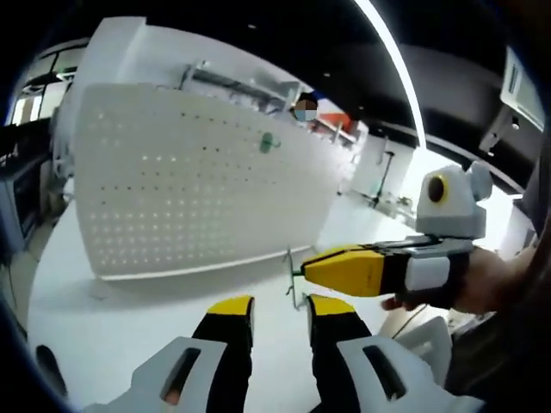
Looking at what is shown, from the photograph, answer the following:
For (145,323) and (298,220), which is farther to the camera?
(298,220)

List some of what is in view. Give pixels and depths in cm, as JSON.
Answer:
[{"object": "white perforated mounting plate", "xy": [198, 181], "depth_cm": 31.0}]

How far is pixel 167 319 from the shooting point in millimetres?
245

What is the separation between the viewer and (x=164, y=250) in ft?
1.04

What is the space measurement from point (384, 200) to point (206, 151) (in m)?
3.82

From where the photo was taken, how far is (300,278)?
0.48 metres

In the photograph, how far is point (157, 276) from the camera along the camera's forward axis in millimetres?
325

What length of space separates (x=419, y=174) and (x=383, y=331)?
5268mm

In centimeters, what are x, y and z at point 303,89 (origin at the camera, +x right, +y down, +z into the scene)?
(43.6, -205.9, 262.4)

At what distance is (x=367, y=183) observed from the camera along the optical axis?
4682 millimetres

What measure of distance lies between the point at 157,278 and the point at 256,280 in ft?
0.80

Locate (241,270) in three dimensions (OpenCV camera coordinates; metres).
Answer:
(-0.094, 0.156, 0.449)

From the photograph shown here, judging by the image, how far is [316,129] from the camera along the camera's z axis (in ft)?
11.59

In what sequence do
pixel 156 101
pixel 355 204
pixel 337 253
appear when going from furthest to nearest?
pixel 355 204, pixel 156 101, pixel 337 253

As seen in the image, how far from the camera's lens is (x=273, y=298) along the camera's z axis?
390 mm

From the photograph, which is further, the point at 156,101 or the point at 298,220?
the point at 298,220

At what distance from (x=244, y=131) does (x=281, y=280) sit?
36.9 cm

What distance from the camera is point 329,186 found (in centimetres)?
58.1
